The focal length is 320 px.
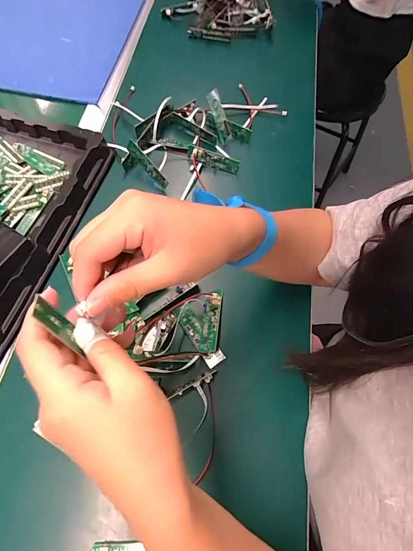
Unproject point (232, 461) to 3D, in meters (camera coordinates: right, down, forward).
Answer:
(0.027, 0.204, 0.346)

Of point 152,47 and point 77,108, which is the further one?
point 152,47

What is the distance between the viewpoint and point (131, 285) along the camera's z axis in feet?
0.600

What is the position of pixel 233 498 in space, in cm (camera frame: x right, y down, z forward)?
(2.6, 22.7, 32.1)

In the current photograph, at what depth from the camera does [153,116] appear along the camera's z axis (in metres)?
0.513

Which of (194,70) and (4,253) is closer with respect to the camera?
(4,253)

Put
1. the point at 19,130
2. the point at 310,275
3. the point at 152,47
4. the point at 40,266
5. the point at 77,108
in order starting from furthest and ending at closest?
the point at 152,47, the point at 77,108, the point at 19,130, the point at 40,266, the point at 310,275

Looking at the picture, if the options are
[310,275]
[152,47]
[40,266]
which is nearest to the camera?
[310,275]

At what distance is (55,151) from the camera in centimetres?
49.8

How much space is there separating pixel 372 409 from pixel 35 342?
266mm

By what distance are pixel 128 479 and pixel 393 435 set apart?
201 mm

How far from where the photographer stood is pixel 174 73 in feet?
2.374

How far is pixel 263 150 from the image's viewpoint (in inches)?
21.64

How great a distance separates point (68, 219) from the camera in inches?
17.06

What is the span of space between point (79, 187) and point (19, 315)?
0.191 m

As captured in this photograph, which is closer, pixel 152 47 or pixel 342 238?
pixel 342 238

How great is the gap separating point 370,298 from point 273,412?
7.14 inches

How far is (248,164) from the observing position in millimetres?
572

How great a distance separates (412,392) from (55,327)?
26.3cm

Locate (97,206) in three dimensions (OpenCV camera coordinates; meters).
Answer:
(-0.173, -0.107, 0.496)

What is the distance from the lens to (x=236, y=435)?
362mm

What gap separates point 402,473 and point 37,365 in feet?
0.807

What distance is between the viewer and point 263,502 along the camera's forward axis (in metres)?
0.317
